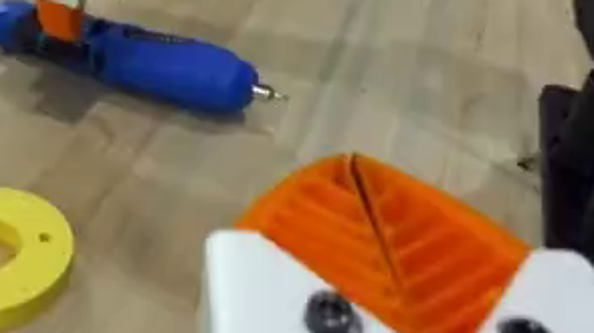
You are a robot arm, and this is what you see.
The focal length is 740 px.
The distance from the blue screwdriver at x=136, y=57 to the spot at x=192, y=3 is 174 millimetres.
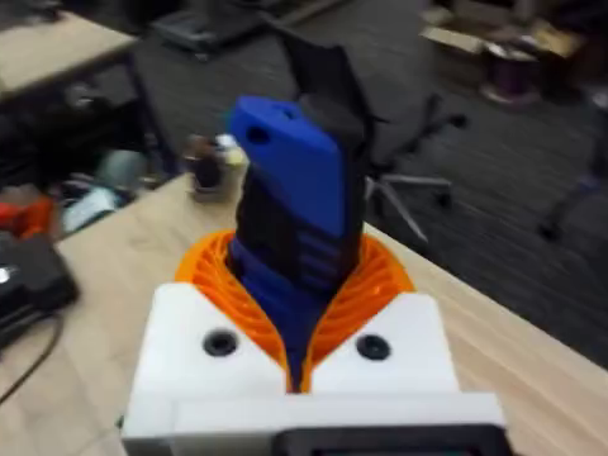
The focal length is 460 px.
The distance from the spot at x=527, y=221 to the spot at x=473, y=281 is 494 millimetres.
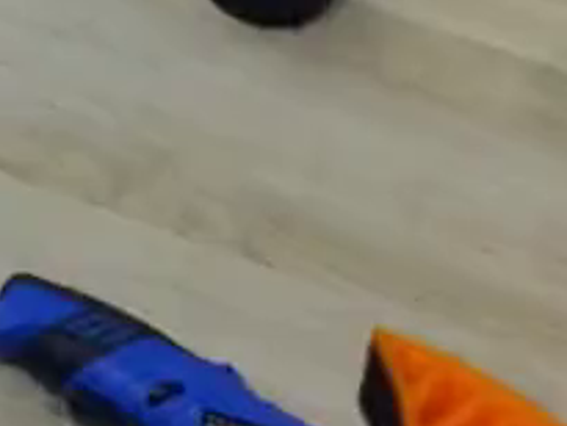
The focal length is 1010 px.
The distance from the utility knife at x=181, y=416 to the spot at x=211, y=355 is 63 millimetres.
